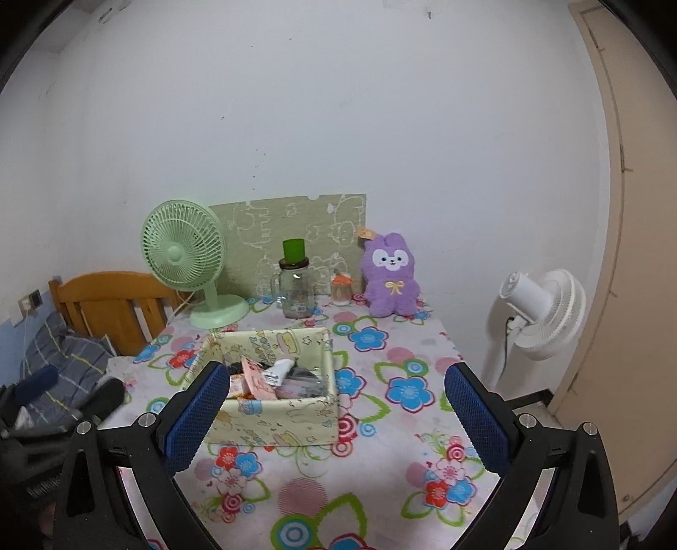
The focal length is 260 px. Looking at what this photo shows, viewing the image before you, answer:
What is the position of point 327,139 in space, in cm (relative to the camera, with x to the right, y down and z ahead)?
(-2.4, -38.8, 59.5)

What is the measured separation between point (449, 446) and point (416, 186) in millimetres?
614

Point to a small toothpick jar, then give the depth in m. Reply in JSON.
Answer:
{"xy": [342, 290], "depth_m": 0.666}

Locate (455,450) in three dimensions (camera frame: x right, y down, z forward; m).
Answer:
(0.157, 0.213, 0.270)

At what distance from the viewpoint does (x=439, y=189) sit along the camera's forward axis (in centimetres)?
64.4

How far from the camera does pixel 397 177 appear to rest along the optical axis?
2.084 feet

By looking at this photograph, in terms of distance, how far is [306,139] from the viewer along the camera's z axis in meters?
0.594

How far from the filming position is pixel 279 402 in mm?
260

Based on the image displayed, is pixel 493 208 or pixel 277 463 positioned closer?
pixel 277 463

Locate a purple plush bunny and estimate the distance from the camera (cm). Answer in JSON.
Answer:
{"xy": [390, 275], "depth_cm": 61.0}

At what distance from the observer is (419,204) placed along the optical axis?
26.11 inches

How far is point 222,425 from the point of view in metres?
0.265

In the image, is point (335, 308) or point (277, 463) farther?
point (335, 308)

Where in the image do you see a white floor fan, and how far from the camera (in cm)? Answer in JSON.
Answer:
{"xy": [542, 313], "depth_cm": 57.0}

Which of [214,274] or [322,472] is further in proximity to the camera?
[214,274]

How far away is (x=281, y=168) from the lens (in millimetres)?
624

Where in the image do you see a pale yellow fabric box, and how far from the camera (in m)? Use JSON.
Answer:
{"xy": [275, 417], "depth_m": 0.267}

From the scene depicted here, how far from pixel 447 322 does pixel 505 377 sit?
1.637 ft

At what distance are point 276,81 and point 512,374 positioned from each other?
55.09 inches

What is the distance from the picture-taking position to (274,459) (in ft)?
0.915

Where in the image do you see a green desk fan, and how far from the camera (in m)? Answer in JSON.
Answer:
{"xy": [186, 258], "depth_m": 0.481}

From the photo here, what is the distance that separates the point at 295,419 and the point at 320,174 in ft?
1.897

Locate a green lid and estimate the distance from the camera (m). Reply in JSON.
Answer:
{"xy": [294, 250], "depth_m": 0.579}
